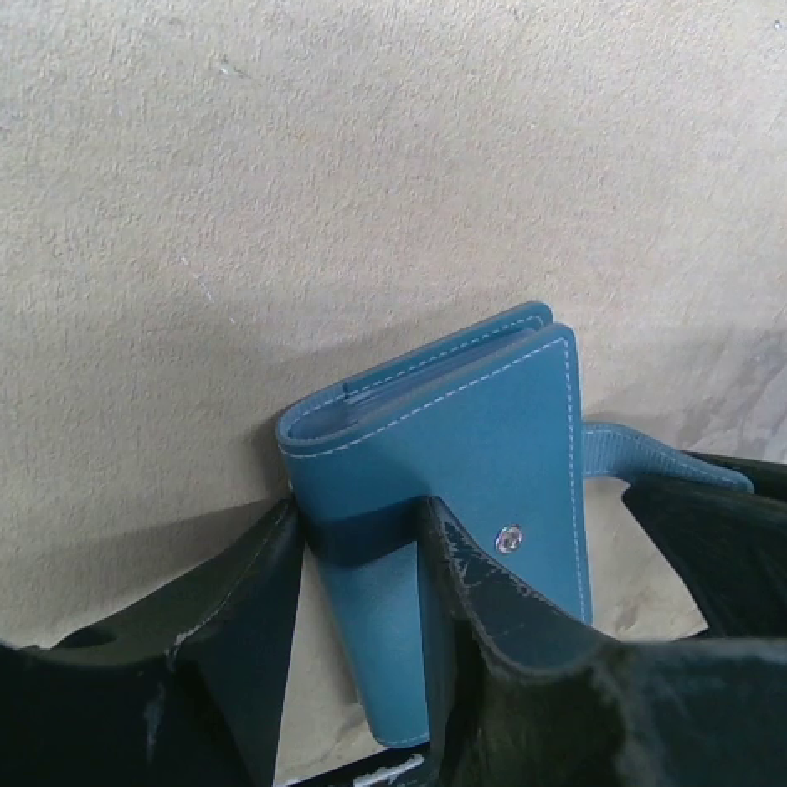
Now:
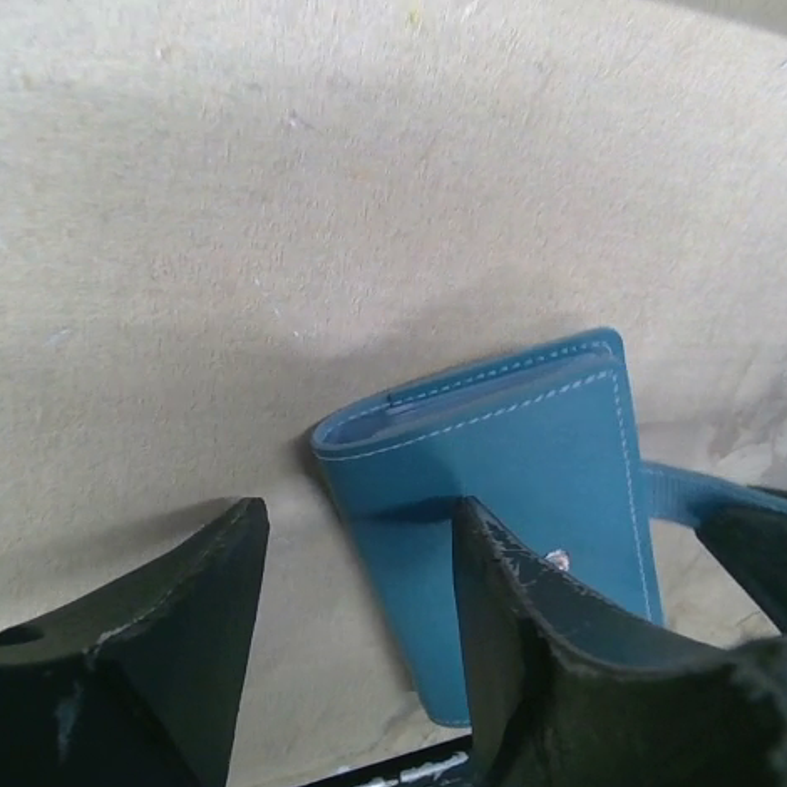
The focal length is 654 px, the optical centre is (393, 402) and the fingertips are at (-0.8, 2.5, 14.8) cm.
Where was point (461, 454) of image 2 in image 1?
[419, 444]
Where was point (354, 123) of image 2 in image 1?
[298, 72]
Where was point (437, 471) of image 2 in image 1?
[399, 464]
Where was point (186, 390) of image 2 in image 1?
[102, 387]
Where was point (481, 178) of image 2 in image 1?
[447, 142]
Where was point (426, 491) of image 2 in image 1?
[386, 487]
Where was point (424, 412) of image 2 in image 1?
[382, 400]
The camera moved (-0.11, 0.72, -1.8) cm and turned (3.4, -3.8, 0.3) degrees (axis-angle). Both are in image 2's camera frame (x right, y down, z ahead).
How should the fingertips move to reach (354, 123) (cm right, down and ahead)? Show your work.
Same point in image 1: (298, 72)
Lens distortion: small
Corrected for the turn = (298, 72) rotated by (-3.4, 3.8, -0.3) degrees = (342, 122)
Parallax in x = 342 - 354 = -12 px
Pixels from centre = 342 - 393 = -51 px
Depth = (focal length * move right - pixels from centre * move ahead) / parallax = (654 * (-0.11) - (-51) * (-1.8)) / (-12) = (-71.94 - 91.8) / (-12) = -163.74 / (-12) = 13.6 cm
Right of the camera = (x - centre x) * depth / focal length = (354 - 393) * 13.6 / 654 = -0.8 cm
Down from the camera = (y - centre y) * depth / focal length = (123 - 402) * 13.6 / 654 = -5.8 cm
Offset = (right, down, depth) - fingertips = (-0.8, -5.8, 13.6) - (-0.8, 2.5, 14.8) = (0.0, -8.3, -1.2) cm
Would closing now pinch that exact spot? no
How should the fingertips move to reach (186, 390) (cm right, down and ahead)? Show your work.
Same point in image 1: (102, 387)
Lens distortion: small
Corrected for the turn = (102, 387) rotated by (-3.4, 3.8, -0.3) degrees = (152, 427)
Parallax in y = 427 - 390 = 37 px
Pixels from centre = 427 - 402 = 25 px
Depth = (focal length * move down - pixels from centre * move ahead) / parallax = (654 * 0.72 - 25 * (-1.8)) / 37 = (470.88 - (-45)) / 37 = 515.88 / 37 = 13.9 cm
Right of the camera = (x - centre x) * depth / focal length = (186 - 393) * 13.9 / 654 = -4.4 cm
Down from the camera = (y - centre y) * depth / focal length = (390 - 402) * 13.9 / 654 = -0.3 cm
Offset = (right, down, depth) - fingertips = (-4.4, -0.3, 13.9) - (-0.8, 2.5, 14.8) = (-3.6, -2.8, -0.9) cm
Would closing now pinch that exact spot? no
